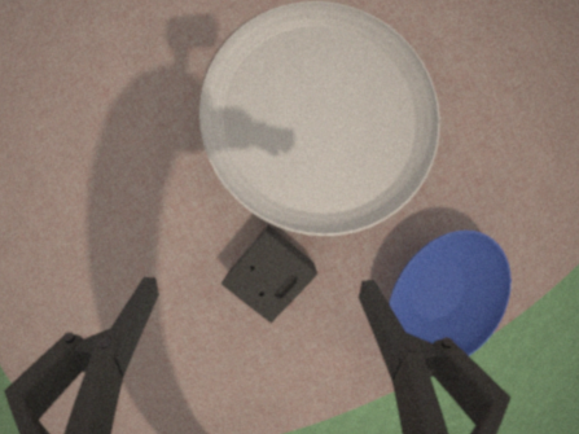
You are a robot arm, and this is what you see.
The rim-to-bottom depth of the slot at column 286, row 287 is 0.6 cm.
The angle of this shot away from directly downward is 8 deg.
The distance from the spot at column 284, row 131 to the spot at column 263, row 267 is 13.3 cm.
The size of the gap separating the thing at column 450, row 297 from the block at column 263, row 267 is 7.6 cm.
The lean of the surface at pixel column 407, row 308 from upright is 56 deg.
